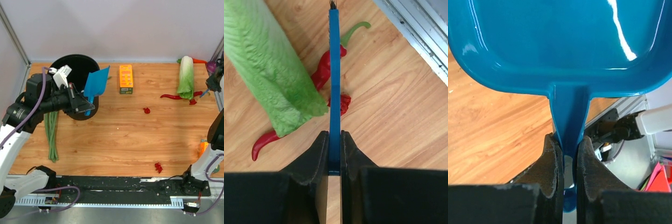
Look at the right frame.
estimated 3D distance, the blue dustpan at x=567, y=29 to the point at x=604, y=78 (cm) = 3.4
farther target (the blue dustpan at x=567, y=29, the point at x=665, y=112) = point at x=665, y=112
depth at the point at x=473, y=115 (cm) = 44.4
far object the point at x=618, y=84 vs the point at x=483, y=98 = point at x=483, y=98
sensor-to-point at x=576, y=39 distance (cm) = 12.7
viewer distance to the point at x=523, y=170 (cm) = 51.7
